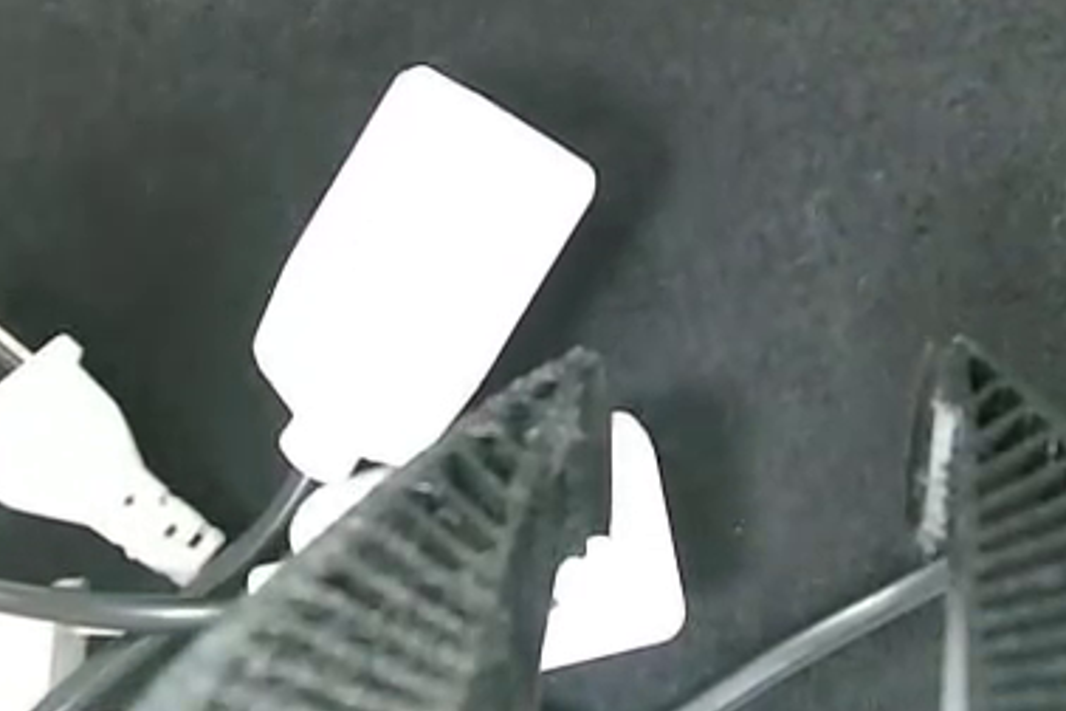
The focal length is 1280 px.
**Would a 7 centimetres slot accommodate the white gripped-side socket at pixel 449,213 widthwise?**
Yes.

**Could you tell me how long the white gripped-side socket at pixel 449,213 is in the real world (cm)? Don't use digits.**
Six centimetres.

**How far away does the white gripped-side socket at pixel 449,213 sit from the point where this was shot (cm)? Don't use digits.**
Seventeen centimetres.

